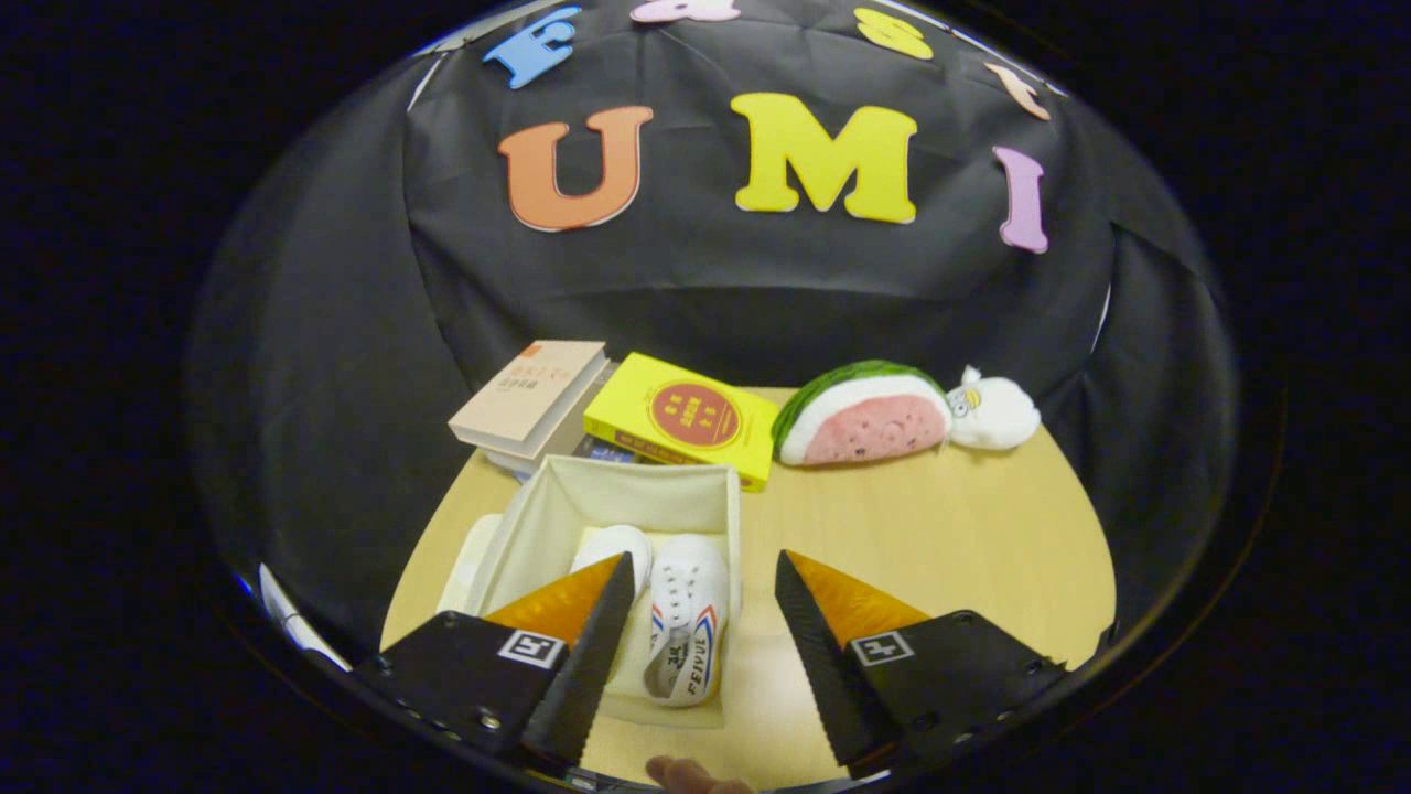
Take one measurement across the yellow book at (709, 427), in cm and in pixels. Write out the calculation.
Real span ≈ 21.1 cm
Opposite edges: (601, 390), (772, 449)
Apparent span = √((772 - 601)² + (449 - 390)²) = 181 px
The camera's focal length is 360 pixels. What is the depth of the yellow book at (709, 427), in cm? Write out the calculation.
Depth = focal length · real span / apparent span = 360 · 21.1 / 181 = 42.0 cm
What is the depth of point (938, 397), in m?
0.373
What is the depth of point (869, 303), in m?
0.579
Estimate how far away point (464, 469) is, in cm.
43.2
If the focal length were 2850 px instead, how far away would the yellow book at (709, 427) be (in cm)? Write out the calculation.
Depth = focal length · real span / apparent span = 2850 · 21.1 / 181 = 332.2 cm
